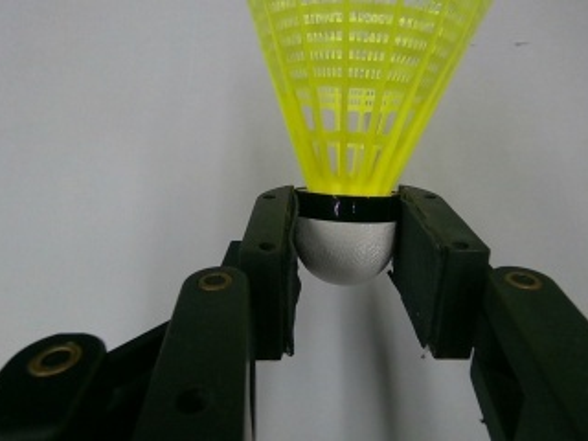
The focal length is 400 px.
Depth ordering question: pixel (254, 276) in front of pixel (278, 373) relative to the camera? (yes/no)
Yes.
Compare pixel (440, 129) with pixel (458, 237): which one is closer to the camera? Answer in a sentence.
Pixel (458, 237) is closest.
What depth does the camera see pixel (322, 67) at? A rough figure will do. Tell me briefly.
About 7 cm from the camera.
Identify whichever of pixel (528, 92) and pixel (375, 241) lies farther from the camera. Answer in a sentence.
Pixel (528, 92) is the more distant one.
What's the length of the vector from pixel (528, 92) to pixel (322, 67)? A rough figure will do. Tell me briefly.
roughly 12 cm
